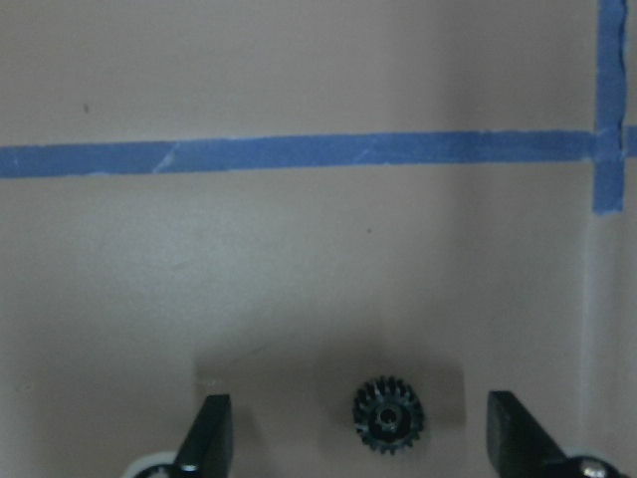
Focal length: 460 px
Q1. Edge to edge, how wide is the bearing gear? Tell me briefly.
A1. Looks like 2.2 cm.

